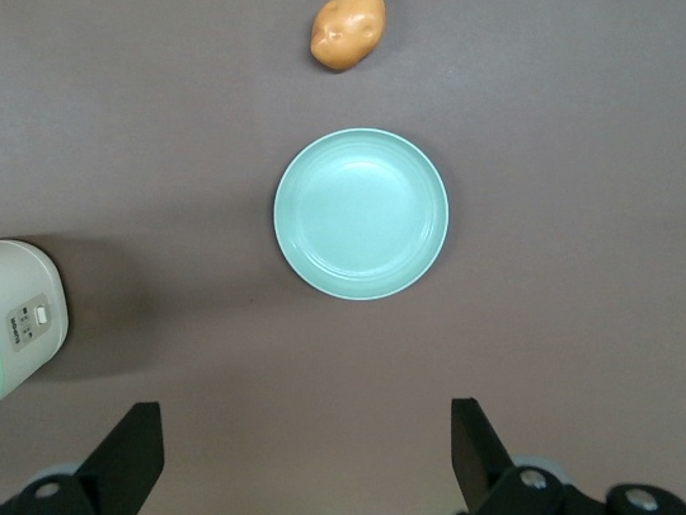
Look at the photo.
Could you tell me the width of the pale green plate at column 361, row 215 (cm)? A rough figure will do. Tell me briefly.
About 20cm across.

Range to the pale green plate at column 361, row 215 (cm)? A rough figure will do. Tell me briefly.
The camera is 57cm from the pale green plate at column 361, row 215.

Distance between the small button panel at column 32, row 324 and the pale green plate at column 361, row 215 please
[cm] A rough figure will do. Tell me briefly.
Approximately 38cm.

